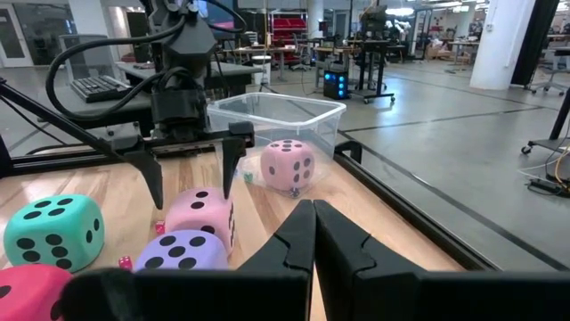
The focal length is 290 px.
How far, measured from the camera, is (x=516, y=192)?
87.21 inches

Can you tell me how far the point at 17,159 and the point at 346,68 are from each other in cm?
470.0

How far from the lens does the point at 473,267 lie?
37.0 centimetres

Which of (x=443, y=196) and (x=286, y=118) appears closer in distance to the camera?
(x=286, y=118)

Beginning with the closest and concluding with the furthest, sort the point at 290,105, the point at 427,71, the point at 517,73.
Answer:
1. the point at 290,105
2. the point at 517,73
3. the point at 427,71

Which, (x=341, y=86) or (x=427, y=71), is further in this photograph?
(x=427, y=71)

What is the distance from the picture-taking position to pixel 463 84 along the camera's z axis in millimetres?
5871

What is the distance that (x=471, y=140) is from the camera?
3.213 meters

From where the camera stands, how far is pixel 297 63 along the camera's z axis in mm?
6209

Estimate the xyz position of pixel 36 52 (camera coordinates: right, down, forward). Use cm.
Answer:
(-421.9, -184.5, 484.5)

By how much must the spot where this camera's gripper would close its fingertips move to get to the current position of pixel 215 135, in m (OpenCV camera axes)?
(-0.107, -0.054, 0.287)

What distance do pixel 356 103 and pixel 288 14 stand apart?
2.403 m

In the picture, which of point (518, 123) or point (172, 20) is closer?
point (172, 20)

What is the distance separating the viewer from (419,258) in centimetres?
39.7

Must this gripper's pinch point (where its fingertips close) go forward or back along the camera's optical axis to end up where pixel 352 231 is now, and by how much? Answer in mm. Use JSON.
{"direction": "back", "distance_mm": 32}

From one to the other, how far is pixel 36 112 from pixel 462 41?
685.8cm

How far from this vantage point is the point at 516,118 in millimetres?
3962

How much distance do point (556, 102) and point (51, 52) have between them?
8478 millimetres

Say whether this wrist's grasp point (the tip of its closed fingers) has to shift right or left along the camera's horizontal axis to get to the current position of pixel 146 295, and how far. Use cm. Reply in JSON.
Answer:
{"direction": "left", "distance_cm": 2.7}

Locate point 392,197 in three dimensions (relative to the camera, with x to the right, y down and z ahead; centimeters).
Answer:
(19.1, 6.4, 51.4)

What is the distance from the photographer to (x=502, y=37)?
4981mm

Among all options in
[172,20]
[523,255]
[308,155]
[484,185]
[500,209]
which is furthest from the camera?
[484,185]

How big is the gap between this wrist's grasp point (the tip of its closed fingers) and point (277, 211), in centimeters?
40.2

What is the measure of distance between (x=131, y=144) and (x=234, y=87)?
874 mm

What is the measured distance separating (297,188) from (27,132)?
13.110 feet

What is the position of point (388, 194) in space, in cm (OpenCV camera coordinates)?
(18.8, 6.1, 52.4)

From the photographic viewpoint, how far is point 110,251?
0.412 meters
